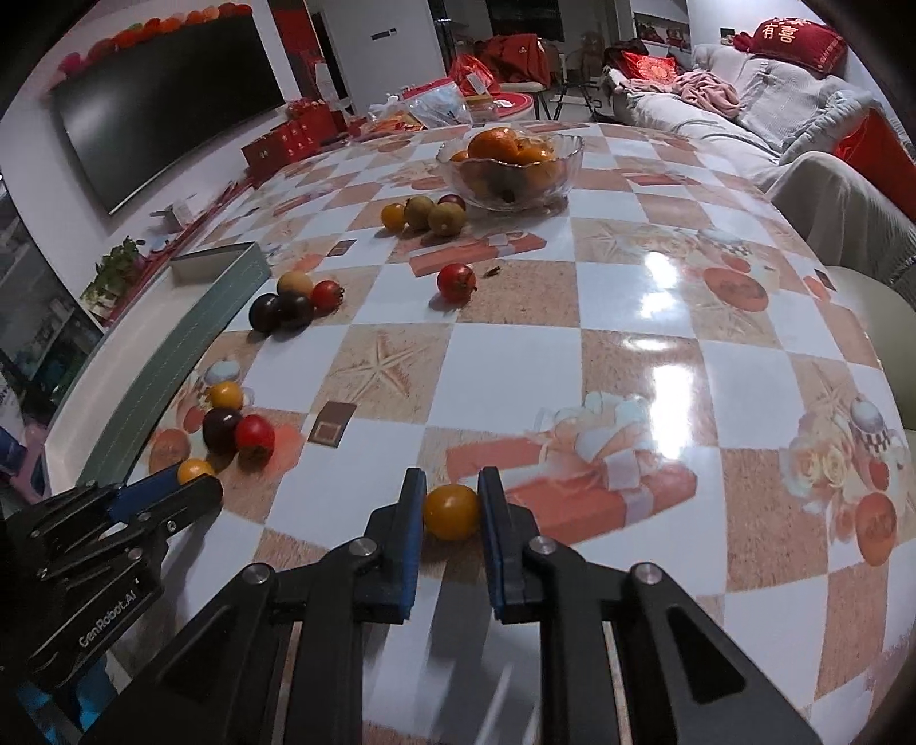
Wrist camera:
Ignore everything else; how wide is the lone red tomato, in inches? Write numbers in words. One inch
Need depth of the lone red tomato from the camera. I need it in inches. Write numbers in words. Seven inches
